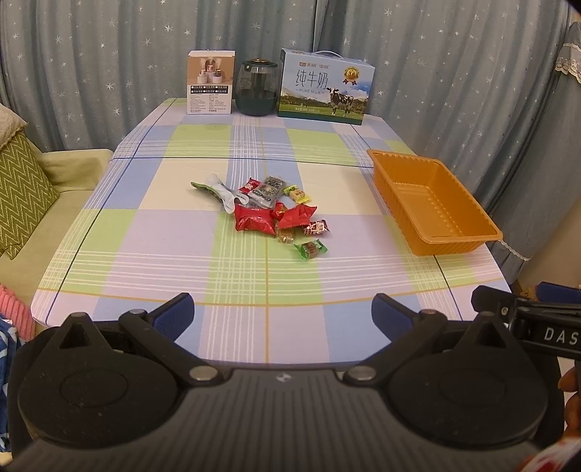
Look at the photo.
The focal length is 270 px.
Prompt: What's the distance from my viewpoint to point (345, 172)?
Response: From where the picture was taken, point (345, 172) is about 22.8 in away.

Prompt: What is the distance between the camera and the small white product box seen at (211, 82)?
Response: Relative to the camera, the small white product box seen at (211, 82) sits at a depth of 26.4 in.

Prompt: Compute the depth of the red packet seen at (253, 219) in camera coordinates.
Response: The red packet seen at (253, 219) sits 15.7 in from the camera.

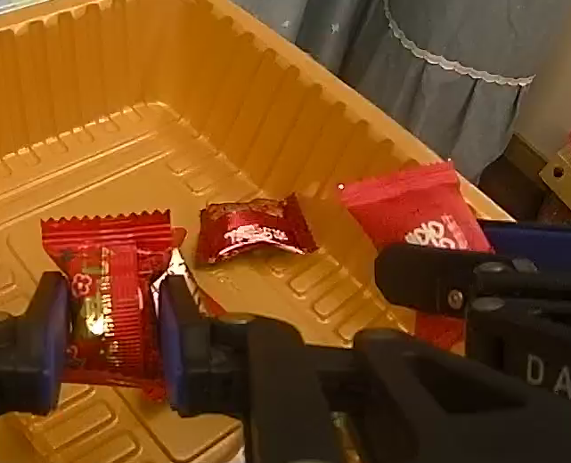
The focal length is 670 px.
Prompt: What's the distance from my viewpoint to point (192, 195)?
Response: From where the picture was taken, point (192, 195) is about 12.7 in away.

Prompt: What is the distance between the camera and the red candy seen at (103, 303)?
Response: Relative to the camera, the red candy seen at (103, 303) sits at a depth of 5.6 in.

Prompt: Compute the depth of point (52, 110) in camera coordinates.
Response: Point (52, 110) sits 12.2 in from the camera.

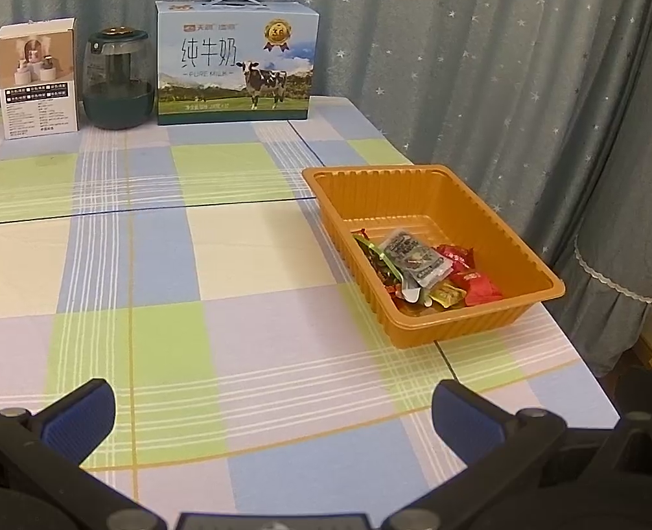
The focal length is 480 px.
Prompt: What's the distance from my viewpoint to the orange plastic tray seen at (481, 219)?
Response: From where the picture was taken, the orange plastic tray seen at (481, 219) is about 22.6 in away.

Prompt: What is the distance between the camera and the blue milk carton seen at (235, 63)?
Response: Relative to the camera, the blue milk carton seen at (235, 63) sits at a depth of 29.8 in.

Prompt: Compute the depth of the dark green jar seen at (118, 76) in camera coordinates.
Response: The dark green jar seen at (118, 76) sits 27.5 in from the camera.

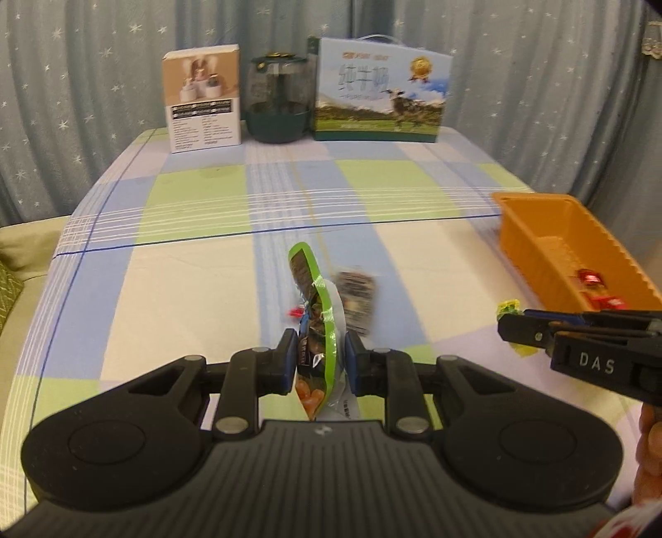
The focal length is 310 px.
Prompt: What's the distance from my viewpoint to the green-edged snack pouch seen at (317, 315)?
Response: From where the picture was taken, the green-edged snack pouch seen at (317, 315) is about 5.7 in away.

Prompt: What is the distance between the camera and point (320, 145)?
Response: Relative to the camera, point (320, 145) sits at a depth of 21.3 in.

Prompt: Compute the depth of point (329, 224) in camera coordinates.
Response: Point (329, 224) sits 14.6 in from the camera.

